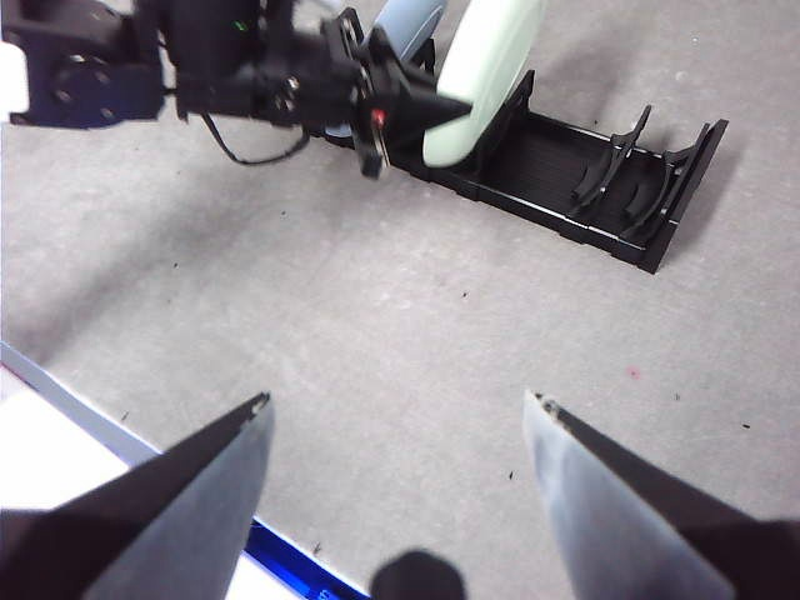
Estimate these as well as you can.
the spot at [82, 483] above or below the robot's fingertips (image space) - below
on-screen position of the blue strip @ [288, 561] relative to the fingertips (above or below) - below
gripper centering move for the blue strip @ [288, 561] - left 96 millimeters; down 284 millimeters
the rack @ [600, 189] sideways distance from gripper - right 173 millimeters
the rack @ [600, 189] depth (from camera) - 509 millimeters
